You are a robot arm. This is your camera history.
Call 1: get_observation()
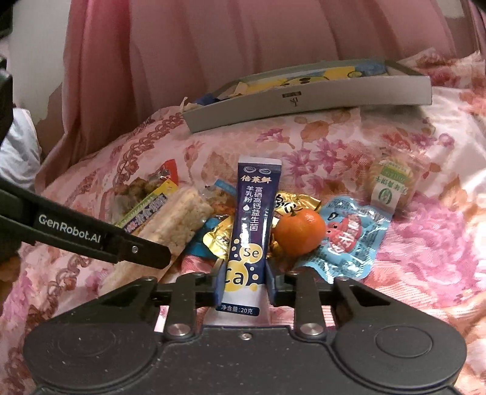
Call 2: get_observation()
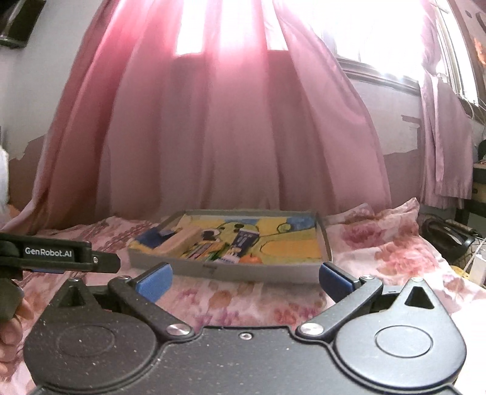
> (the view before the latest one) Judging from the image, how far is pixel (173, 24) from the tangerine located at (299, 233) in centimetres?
63.8 cm
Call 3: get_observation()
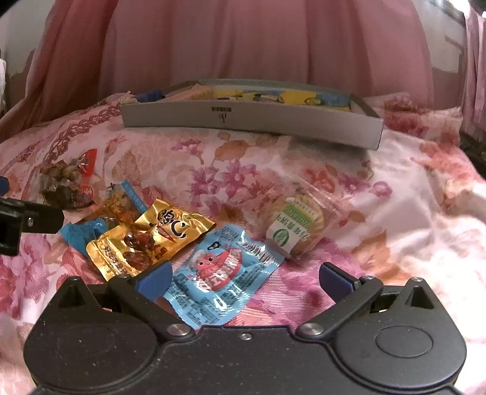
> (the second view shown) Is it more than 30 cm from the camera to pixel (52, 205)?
yes
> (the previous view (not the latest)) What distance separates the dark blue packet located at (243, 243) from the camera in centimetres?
43.5 cm
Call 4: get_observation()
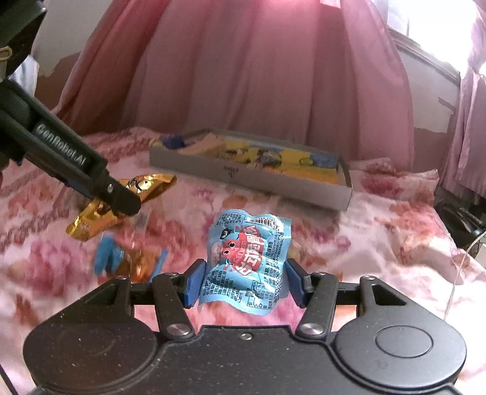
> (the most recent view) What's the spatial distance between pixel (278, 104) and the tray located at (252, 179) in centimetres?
38.6 cm
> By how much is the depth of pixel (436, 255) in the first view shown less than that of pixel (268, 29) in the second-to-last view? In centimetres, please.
30.4 cm
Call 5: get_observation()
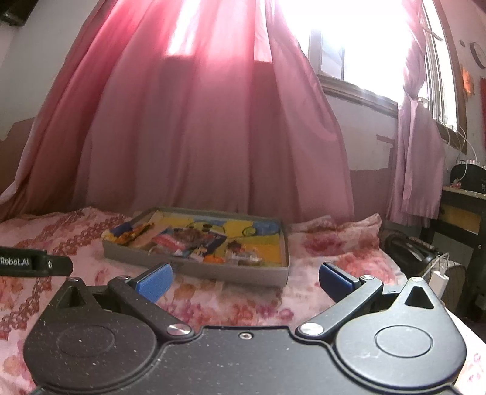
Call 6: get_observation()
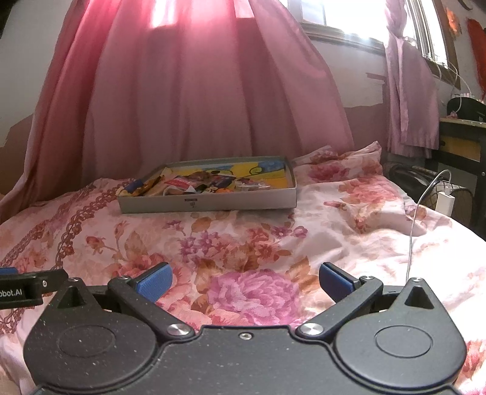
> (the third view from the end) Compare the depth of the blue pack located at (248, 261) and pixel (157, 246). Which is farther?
pixel (157, 246)
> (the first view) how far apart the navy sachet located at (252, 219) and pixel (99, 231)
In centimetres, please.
9.8 cm
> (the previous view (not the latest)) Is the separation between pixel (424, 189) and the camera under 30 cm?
no
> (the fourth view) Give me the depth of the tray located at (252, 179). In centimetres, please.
33.7 cm
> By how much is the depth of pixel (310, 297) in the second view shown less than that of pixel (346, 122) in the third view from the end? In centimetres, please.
27.1 cm
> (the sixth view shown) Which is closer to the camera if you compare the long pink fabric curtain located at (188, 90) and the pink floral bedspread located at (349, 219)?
the pink floral bedspread
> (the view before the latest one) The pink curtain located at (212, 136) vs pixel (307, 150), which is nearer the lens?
pixel (307, 150)
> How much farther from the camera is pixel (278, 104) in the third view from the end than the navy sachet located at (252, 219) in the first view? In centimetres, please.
45.3 cm
